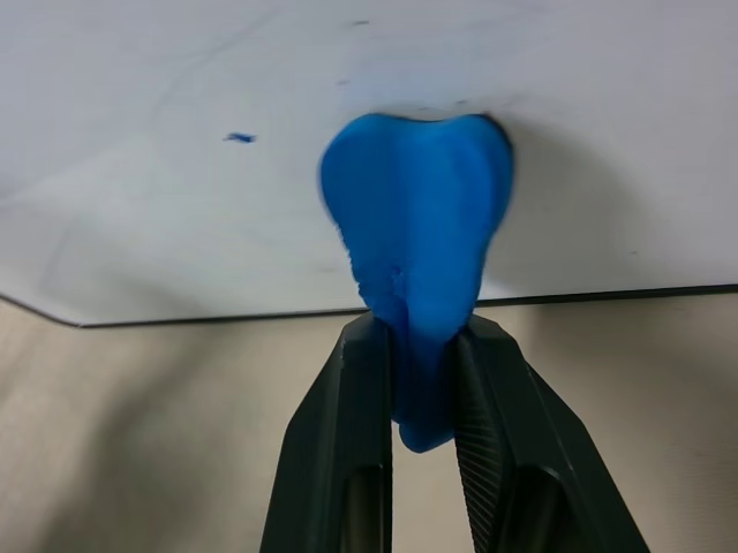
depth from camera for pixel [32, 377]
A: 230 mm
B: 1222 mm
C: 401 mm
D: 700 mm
A: 230 mm
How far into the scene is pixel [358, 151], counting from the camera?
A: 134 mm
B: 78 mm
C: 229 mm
B: 78 mm
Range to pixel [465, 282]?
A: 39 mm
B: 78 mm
B: 78 mm
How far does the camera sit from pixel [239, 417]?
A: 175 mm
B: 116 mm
A: 175 mm
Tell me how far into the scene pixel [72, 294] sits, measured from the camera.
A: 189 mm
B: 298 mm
A: 189 mm
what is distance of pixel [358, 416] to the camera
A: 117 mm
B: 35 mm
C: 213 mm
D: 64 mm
D: 64 mm
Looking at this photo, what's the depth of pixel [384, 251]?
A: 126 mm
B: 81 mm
B: 81 mm
